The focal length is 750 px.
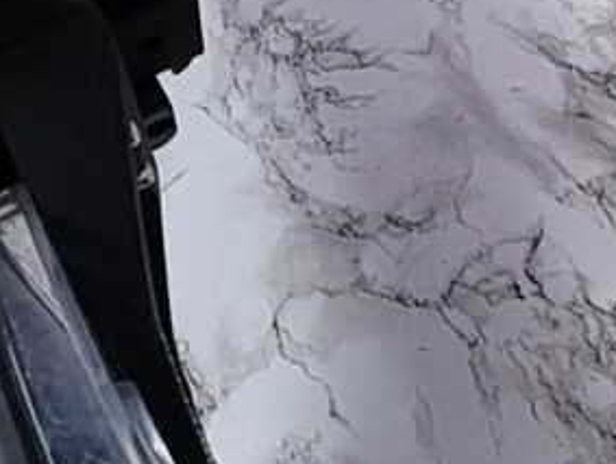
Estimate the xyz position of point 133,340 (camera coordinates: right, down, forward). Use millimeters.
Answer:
(-26, 16, 110)

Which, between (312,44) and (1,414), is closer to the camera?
(1,414)

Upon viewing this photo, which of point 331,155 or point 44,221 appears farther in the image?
point 331,155

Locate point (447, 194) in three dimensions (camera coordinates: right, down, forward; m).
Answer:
(0.052, -0.014, 0.277)

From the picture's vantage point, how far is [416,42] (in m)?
0.342

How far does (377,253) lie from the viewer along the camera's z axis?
0.891ft

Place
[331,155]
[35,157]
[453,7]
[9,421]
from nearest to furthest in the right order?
[9,421] < [35,157] < [331,155] < [453,7]

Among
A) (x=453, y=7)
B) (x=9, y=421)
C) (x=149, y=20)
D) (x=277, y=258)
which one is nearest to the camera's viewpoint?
(x=9, y=421)

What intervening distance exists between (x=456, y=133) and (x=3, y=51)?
221 mm

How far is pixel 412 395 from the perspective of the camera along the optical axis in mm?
231

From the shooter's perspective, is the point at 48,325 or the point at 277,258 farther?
the point at 277,258

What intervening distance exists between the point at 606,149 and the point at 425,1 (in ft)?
0.447

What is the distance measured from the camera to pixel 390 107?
31.9cm

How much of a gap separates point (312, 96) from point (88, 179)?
0.243 metres

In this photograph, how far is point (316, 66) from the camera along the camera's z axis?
35.6 centimetres

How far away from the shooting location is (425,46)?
0.337 meters

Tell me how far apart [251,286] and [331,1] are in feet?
0.594

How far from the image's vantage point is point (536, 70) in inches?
11.98

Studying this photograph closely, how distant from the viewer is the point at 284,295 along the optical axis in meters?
0.274

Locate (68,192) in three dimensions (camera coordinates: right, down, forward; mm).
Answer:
(-35, -6, 105)

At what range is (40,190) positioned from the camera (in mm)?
104

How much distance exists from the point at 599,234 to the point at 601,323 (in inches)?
1.40

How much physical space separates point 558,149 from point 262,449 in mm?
155
